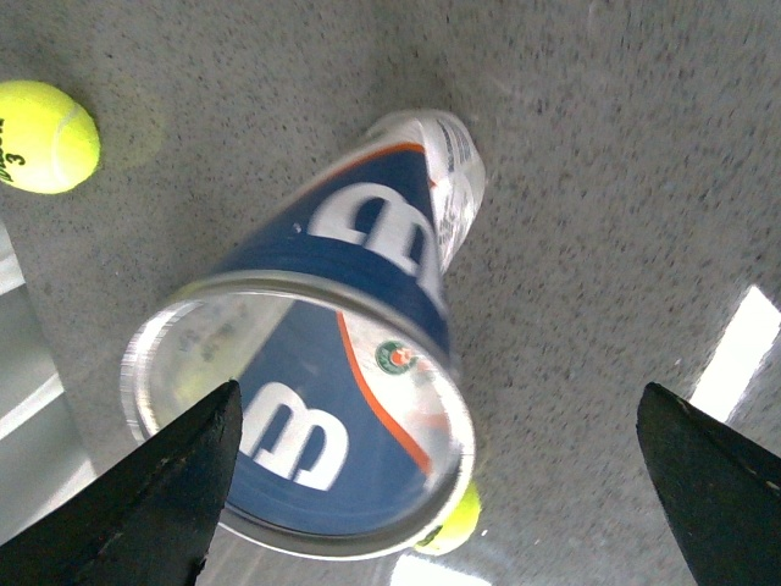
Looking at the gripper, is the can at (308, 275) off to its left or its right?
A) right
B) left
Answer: B
